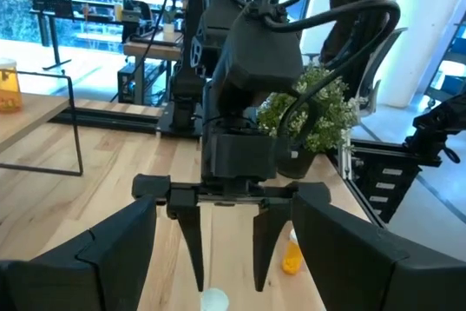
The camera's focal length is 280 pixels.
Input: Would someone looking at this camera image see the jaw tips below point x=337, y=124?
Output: Yes
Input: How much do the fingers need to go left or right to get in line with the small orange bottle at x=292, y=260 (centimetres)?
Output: Right by 11.3 cm
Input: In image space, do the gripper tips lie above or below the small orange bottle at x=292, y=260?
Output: Above
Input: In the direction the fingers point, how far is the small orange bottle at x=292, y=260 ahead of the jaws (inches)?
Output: 7.9 in
